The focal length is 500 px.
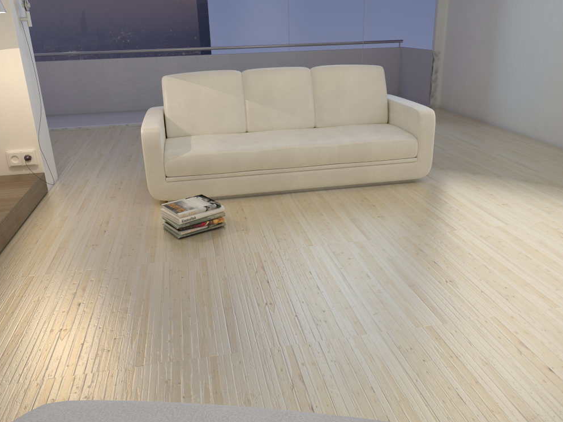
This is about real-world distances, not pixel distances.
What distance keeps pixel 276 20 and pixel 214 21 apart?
30.8 inches

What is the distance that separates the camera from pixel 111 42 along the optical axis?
11004 mm

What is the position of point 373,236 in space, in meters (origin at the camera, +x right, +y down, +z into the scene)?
(0.55, 0.15, 3.00)

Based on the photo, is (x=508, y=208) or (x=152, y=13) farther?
(x=152, y=13)

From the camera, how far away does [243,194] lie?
12.1 feet

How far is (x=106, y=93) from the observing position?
23.9ft

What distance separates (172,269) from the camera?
8.75ft

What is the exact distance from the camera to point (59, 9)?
998 centimetres

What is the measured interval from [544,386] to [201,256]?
5.78 ft

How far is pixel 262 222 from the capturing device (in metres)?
3.26

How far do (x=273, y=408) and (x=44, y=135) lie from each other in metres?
3.25

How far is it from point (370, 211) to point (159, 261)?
1.44 meters

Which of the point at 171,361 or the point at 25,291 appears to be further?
the point at 25,291

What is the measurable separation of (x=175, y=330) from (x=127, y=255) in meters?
0.85

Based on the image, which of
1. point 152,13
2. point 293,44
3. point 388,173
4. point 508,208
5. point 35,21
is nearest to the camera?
point 508,208

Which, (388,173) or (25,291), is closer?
(25,291)

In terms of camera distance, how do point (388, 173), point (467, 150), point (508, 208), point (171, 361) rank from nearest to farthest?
point (171, 361) < point (508, 208) < point (388, 173) < point (467, 150)

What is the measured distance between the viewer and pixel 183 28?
488 inches

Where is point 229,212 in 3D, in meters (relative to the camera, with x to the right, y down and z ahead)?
(-0.36, 0.01, 3.43)

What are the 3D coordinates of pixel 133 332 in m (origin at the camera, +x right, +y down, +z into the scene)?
(-0.63, 0.52, 2.13)

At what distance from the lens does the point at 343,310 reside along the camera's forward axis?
7.37 feet

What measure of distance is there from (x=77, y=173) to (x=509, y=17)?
472 centimetres

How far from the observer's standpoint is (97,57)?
35.5ft
